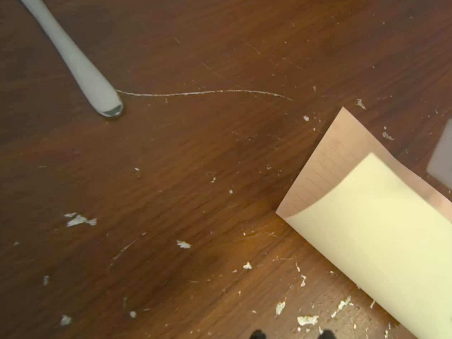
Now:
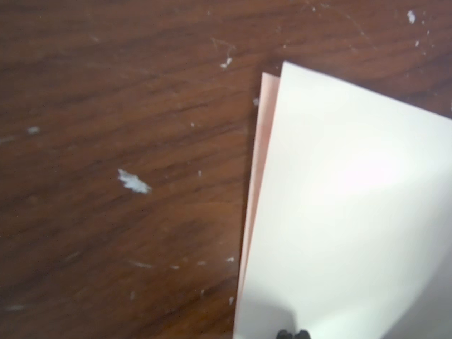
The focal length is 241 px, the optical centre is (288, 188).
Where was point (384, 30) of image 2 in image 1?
[284, 124]
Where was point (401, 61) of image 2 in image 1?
[299, 134]
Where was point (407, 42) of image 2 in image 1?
[300, 123]
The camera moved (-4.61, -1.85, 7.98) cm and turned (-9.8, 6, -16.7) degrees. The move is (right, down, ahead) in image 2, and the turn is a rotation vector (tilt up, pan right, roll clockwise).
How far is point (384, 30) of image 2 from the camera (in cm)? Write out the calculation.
Same point in image 1: (284, 124)
Lens distortion: small, but non-square pixels can throw off triangulation
Estimated depth ≈ 10.5 cm
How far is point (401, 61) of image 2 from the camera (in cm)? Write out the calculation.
Same point in image 1: (299, 134)
Lens distortion: small, but non-square pixels can throw off triangulation
Estimated depth ≈ 11.0 cm
